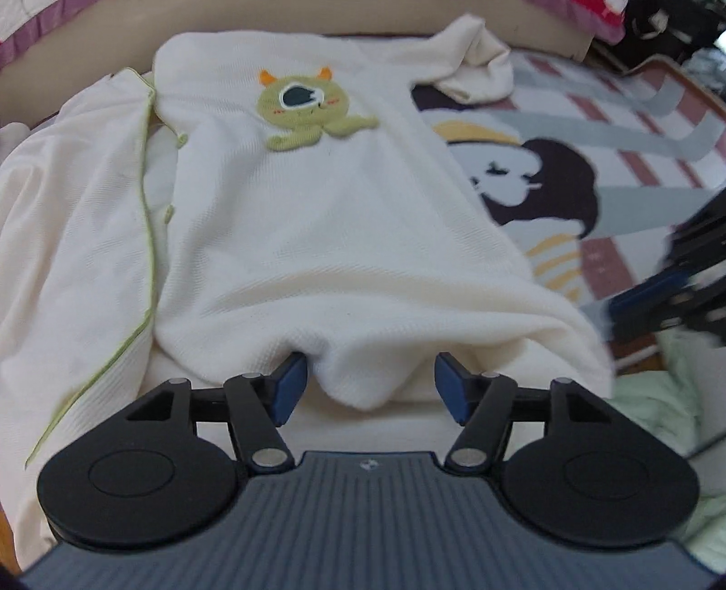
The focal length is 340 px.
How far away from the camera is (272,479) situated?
0.056 metres

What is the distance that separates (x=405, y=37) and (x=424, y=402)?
541mm

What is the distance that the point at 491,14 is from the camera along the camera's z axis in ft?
1.340

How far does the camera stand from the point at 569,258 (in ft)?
0.854

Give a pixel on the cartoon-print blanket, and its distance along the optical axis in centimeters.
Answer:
[590, 191], 31.1 centimeters

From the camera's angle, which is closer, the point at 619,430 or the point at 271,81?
the point at 619,430

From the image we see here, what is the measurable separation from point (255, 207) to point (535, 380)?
0.723 ft

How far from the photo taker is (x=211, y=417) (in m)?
0.089

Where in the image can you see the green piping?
[148,236]

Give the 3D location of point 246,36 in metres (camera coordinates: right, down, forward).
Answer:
(-0.153, -0.325, 0.324)

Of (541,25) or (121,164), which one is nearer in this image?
(121,164)

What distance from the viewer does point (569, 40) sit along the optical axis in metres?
0.455

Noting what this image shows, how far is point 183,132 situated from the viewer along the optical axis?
0.909 ft

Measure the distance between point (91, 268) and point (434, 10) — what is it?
0.577 meters

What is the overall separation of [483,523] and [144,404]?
0.090m

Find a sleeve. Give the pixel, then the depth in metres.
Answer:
[477, 68], 0.377 metres

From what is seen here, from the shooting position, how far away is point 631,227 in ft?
0.953

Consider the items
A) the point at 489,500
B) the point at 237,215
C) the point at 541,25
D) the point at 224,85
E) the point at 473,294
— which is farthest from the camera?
the point at 541,25

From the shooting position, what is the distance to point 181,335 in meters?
0.176

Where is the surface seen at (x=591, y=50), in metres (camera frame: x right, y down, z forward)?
(0.545, -0.579, 0.524)
